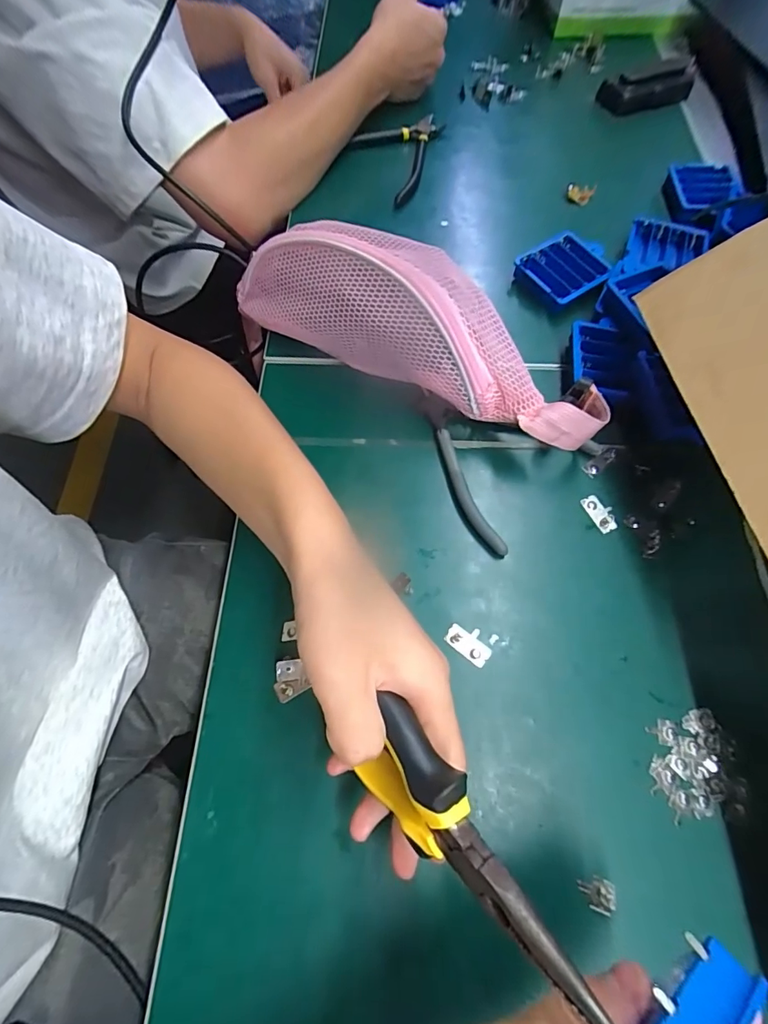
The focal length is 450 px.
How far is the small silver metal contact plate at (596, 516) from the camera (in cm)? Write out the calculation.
Opposite edges: (588, 496), (614, 531)
Actual size: about 3.2 cm
Size in the image = sqrt((614 - 588)^2 + (531 - 496)^2) = 44 px
Distance from the camera = focal length * actual size / size in the image = 450 * 3.2 / 44 = 32.7 cm
